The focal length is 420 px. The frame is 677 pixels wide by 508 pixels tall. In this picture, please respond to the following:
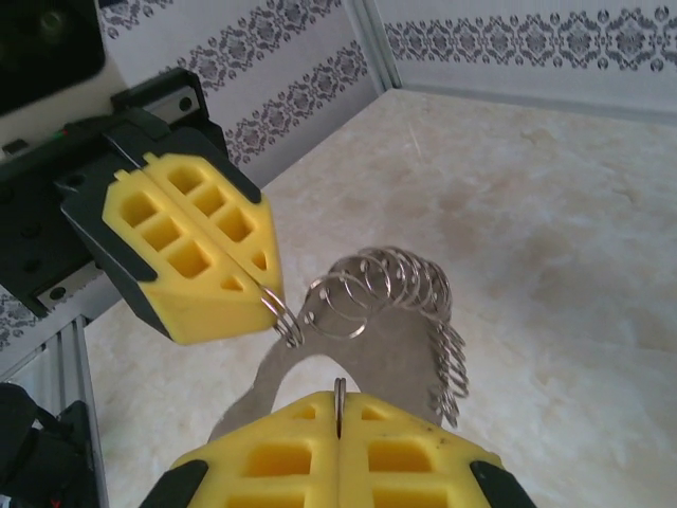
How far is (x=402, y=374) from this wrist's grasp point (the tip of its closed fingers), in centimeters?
8.2

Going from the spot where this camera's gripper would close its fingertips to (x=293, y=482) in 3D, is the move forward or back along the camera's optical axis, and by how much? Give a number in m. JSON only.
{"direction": "back", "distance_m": 0.035}

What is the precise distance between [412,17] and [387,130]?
0.201 metres

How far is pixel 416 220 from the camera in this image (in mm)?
519

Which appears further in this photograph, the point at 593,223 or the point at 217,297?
the point at 593,223

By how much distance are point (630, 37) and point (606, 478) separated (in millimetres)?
468

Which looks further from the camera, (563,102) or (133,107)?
(563,102)

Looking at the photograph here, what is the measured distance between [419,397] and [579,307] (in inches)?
9.68

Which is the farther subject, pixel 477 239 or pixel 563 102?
pixel 563 102

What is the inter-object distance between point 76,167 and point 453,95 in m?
0.705

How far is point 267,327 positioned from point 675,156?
1.583 feet

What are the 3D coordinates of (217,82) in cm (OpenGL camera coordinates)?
(-20.3, 29.5, -69.3)

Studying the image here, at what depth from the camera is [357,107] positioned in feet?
2.790

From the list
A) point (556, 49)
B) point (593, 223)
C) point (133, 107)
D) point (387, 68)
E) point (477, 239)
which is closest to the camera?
point (133, 107)

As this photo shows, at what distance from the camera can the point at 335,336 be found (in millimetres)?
147

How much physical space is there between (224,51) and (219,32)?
0.093 feet

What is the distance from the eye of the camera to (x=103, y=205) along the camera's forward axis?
0.125 meters

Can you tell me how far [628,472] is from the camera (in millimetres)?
266

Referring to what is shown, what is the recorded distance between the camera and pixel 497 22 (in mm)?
587

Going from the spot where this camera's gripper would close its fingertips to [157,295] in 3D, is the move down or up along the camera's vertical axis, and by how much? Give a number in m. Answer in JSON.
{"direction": "up", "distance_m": 0.025}

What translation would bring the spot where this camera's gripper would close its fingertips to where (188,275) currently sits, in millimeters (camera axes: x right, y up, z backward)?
(-48, 30, -37)

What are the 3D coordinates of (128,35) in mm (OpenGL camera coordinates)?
(-307, 326, -602)

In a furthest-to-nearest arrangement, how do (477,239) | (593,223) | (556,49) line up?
(556,49), (477,239), (593,223)

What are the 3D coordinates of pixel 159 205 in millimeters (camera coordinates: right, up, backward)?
(-56, 16, -130)

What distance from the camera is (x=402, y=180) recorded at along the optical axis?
0.590 metres

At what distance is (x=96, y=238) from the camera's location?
0.393ft

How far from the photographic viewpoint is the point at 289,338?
5.23 inches
